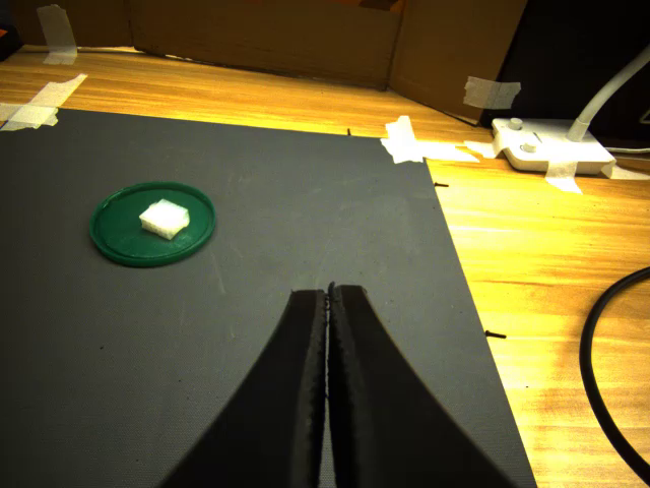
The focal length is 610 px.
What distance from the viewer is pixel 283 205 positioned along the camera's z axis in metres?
0.396

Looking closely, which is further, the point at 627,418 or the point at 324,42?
the point at 324,42

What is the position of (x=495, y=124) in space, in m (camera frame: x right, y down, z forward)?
(0.132, -0.093, 0.482)

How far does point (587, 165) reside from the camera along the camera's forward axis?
0.455m

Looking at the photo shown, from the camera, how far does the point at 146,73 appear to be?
0.508 m

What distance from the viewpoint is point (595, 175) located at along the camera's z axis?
18.16 inches

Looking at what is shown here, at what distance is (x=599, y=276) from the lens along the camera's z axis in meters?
0.381

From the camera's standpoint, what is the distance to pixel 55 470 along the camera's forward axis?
0.838 feet

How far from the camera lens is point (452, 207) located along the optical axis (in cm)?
41.5

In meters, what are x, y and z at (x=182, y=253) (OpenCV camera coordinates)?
(-0.080, 0.006, 0.346)

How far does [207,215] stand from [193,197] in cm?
1.9

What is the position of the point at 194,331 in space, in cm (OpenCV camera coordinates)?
(-6.7, 4.5, 31.4)

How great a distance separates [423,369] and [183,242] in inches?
6.00

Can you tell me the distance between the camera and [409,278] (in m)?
0.360

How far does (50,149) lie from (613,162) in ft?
1.296

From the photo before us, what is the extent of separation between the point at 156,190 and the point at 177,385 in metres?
0.146

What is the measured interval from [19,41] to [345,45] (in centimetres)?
27.5

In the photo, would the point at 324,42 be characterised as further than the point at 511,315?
Yes

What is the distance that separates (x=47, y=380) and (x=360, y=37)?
36.3 cm

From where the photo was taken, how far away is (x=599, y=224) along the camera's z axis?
41.8cm

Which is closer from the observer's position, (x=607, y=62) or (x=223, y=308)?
(x=223, y=308)
